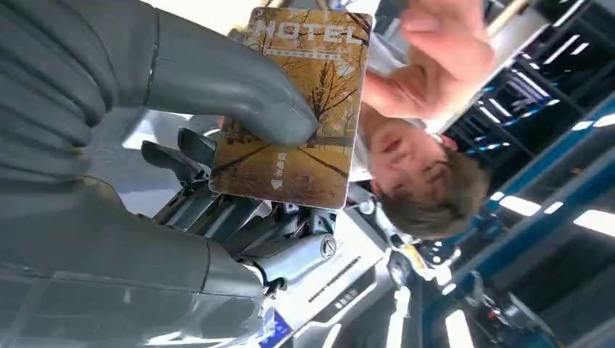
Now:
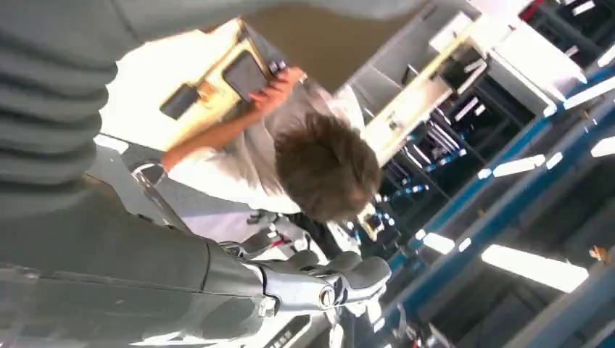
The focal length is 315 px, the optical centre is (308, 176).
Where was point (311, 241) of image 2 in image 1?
[377, 203]
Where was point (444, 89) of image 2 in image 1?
[536, 25]
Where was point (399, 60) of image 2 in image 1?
out of view
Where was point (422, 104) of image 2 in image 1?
[507, 45]
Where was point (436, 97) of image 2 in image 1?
[524, 37]
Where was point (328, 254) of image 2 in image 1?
[395, 217]
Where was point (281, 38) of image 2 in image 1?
out of view
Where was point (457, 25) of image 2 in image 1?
out of view
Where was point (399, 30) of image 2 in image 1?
out of view
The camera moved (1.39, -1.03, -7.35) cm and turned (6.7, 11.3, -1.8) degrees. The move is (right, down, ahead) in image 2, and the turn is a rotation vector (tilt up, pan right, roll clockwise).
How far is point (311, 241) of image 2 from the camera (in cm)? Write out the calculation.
Same point in image 1: (377, 203)
Lens distortion: small
Corrected for the turn = (377, 203) rotated by (-6.7, -11.3, 1.8) degrees = (313, 241)
Disparity in x = 313 - 311 = 2 px, too small to triangulate
Depth ≈ 192.8 cm
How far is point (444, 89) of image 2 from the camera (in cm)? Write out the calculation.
Same point in image 1: (536, 25)
Lens distortion: small
Corrected for the turn = (536, 25) rotated by (-6.7, -11.3, 1.8) degrees = (448, 87)
Disparity in x = 448 - 444 = 4 px, too small to triangulate
Depth ≈ 259.0 cm
